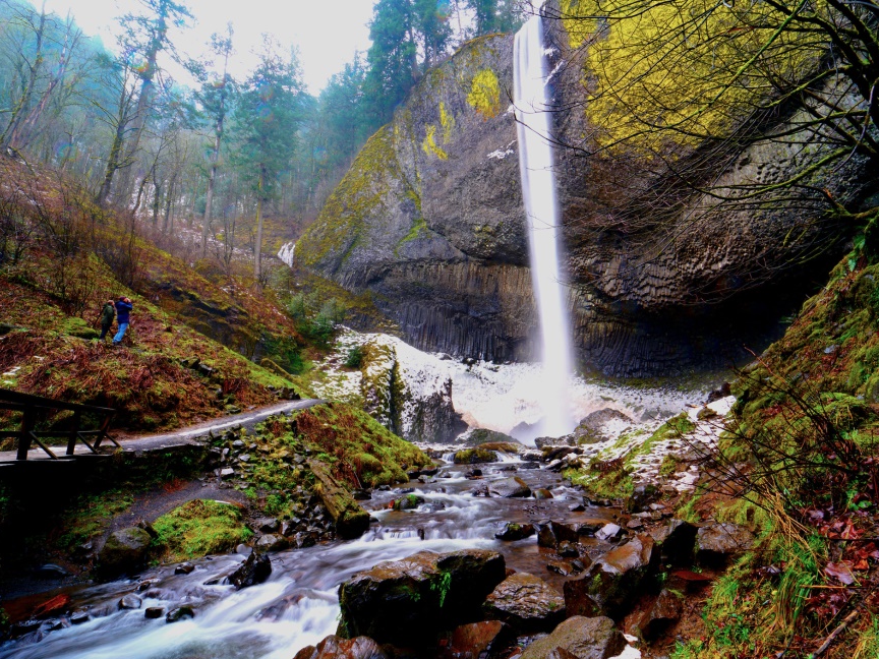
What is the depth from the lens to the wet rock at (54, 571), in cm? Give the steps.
Opposite edges: (34, 570), (69, 571)
Real size parallel to the image plane ~ 36.8 cm
Apparent size = sqrt((69 - 34)**2 + (571 - 570)**2) = 35 px
Focal length ~ 430 px
Depth = focal length * real size / apparent size = 430 * 36.8 / 35 = 452.1 cm
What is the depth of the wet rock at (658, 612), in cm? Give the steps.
Opposite edges: (679, 592), (644, 639)
Real size parallel to the image plane ~ 37.8 cm
Apparent size = sqrt((679 - 644)**2 + (639 - 592)**2) = 59 px
Depth = focal length * real size / apparent size = 430 * 37.8 / 59 = 275.5 cm
